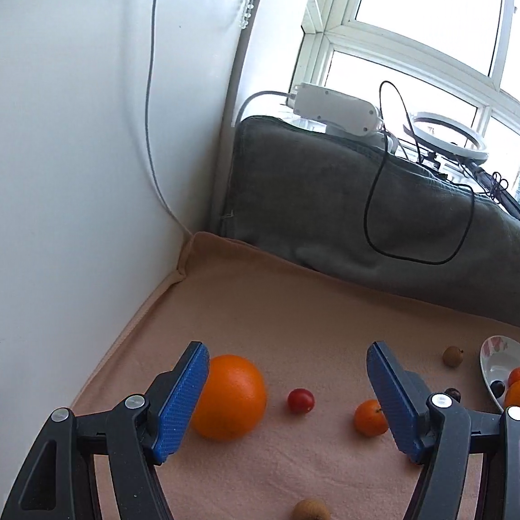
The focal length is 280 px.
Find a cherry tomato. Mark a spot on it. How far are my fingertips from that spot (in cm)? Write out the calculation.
Where the fingertips would meet: at (287, 345), depth ≈ 13.1 cm
Cherry tomato: at (301, 400), depth ≈ 22.6 cm
Ahead = object depth - fingertip depth = 22.6 - 13.1 = 9.5 cm
Right of the fingertips ≈ 1.1 cm
Down from the fingertips ≈ 7.7 cm
Total distance = √(ahead² + right² + down²) = √(9.5² + 1.1² + 7.7²) = 12.3 cm
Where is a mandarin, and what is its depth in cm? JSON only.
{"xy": [369, 418], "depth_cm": 22.0}
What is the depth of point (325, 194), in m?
0.351
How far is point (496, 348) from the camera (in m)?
0.331
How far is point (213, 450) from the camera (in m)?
0.184
